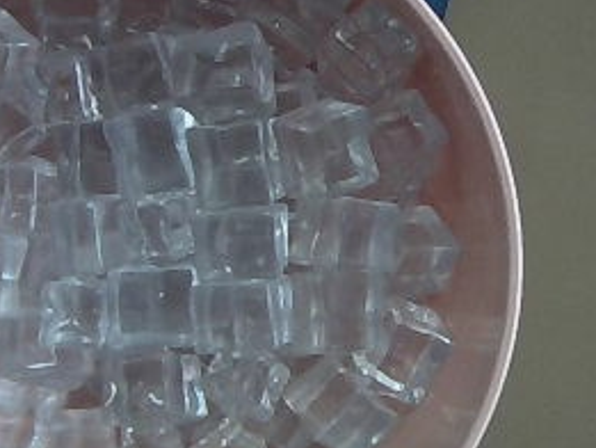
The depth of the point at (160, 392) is 13.0 in.
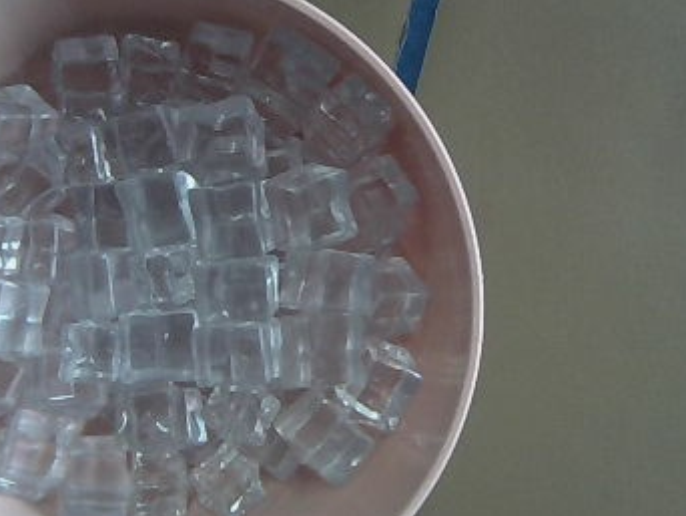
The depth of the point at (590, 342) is 14.1 in.
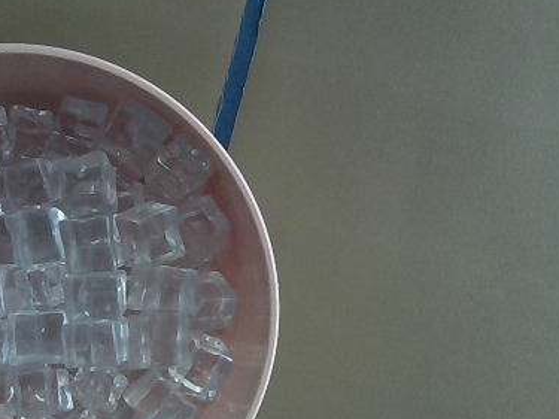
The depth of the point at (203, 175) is 11.3 in.
